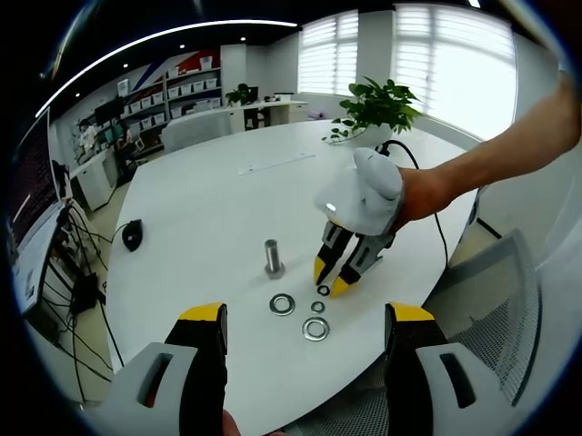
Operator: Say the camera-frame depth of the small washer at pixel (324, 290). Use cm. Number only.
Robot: 28.2
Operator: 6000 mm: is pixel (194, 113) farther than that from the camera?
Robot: no
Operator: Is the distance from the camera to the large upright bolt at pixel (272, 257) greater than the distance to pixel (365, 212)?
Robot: yes
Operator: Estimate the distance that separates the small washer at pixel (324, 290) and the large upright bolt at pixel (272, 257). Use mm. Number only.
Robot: 94
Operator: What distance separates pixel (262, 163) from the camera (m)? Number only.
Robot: 0.653
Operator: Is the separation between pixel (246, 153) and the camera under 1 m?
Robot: yes
